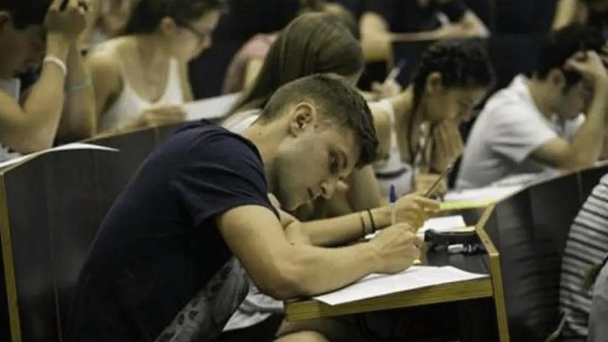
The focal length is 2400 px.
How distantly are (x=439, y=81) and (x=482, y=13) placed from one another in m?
4.34

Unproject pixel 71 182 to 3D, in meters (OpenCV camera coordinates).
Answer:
(-0.48, 0.02, 4.98)

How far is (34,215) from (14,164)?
0.44 ft

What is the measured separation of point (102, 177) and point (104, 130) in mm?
1474

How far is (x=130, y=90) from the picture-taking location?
698 cm

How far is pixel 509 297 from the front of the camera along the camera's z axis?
5.02 meters

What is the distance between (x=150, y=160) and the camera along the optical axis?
13.4ft

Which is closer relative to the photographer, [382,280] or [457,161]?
[382,280]

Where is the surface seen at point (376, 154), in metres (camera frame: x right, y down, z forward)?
(0.13, -0.03, 4.43)

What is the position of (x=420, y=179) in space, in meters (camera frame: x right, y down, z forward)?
(0.33, 0.02, 6.79)

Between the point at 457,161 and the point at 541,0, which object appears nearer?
the point at 457,161

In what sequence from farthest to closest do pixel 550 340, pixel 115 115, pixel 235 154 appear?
pixel 115 115
pixel 550 340
pixel 235 154

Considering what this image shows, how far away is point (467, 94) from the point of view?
7079mm

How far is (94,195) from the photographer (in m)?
5.26

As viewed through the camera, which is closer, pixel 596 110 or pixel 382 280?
pixel 382 280

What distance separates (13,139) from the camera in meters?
5.48

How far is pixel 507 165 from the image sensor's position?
7.83 m

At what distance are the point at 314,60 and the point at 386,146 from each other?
0.89m

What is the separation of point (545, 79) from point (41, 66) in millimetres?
2366

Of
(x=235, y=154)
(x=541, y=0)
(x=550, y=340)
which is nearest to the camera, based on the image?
(x=235, y=154)

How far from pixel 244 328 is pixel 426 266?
1.77 ft

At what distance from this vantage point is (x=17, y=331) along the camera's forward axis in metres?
4.38

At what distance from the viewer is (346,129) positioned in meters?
4.26
